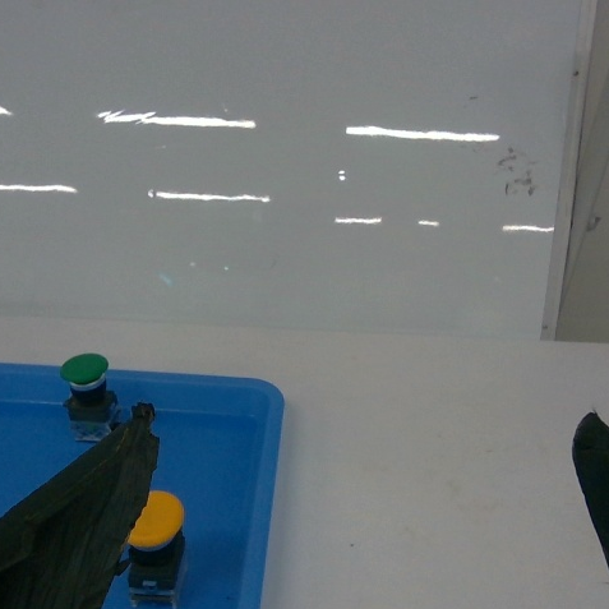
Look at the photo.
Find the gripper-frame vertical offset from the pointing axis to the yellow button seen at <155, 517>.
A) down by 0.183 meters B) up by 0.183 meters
A
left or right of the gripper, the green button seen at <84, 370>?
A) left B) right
A
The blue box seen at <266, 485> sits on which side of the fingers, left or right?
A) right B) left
B
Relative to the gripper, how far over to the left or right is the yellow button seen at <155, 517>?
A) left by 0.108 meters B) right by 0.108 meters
A
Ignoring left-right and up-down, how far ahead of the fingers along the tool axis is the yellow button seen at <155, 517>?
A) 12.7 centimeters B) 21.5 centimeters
A
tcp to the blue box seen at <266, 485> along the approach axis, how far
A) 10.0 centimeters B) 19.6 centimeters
B
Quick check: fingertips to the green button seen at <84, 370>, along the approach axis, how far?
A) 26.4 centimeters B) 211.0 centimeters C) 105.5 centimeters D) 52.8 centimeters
A
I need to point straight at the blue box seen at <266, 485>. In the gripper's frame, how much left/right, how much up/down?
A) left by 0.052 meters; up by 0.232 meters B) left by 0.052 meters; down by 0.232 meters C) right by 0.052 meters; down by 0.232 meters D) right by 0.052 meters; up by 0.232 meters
B
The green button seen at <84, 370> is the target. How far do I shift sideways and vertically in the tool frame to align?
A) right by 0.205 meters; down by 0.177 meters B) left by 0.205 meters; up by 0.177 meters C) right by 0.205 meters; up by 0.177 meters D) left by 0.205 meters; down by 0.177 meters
D
